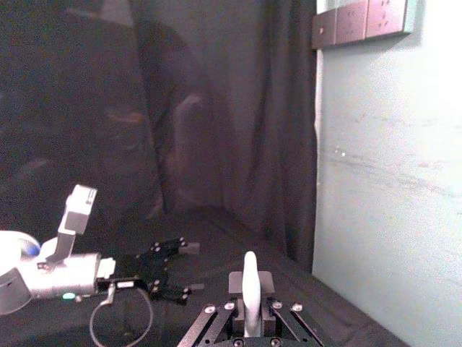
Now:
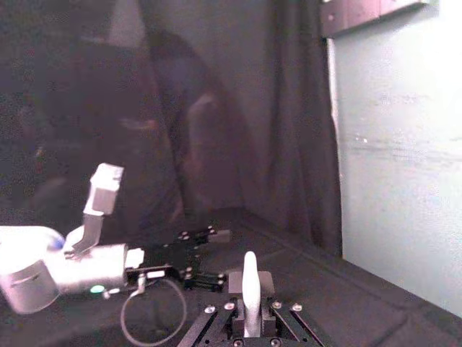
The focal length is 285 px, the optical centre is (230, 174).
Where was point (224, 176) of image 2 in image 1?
[205, 176]
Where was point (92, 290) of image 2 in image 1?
[63, 296]
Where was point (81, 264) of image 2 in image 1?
[54, 272]
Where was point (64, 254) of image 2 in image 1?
[37, 264]
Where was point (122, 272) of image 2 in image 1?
[93, 281]
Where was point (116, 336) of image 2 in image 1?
[83, 337]
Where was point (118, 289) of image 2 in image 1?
[89, 295]
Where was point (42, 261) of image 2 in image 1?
[16, 269]
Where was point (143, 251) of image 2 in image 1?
[114, 261]
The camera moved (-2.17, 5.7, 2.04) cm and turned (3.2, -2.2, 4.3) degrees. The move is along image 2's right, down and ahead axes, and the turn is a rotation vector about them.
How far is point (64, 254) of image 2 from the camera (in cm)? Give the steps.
Same point in image 1: (37, 264)
Lens distortion: small
Corrected for the turn = (37, 264) rotated by (-3.2, 2.2, -4.3) degrees = (57, 293)
Disparity in y = 293 - 254 = 39 px
Pixels from centre = 293 - 174 = 119 px
Depth = (focal length · move down - pixels from centre · move ahead) / disparity = (285 · 5.7 - 119 · 2.04) / 39 = (1624.5 - 242.76) / 39 = 1381.74 / 39 = 35.4 cm
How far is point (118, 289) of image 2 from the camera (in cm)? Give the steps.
Same point in image 1: (89, 295)
Lens distortion: small
Corrected for the turn = (89, 295) rotated by (-3.2, 2.2, -4.3) degrees = (109, 322)
Disparity in y = 322 - 289 = 33 px
Pixels from centre = 322 - 174 = 148 px
Depth = (focal length · move down - pixels from centre · move ahead) / disparity = (285 · 5.7 - 148 · 2.04) / 33 = (1624.5 - 301.92) / 33 = 1322.58 / 33 = 40.1 cm
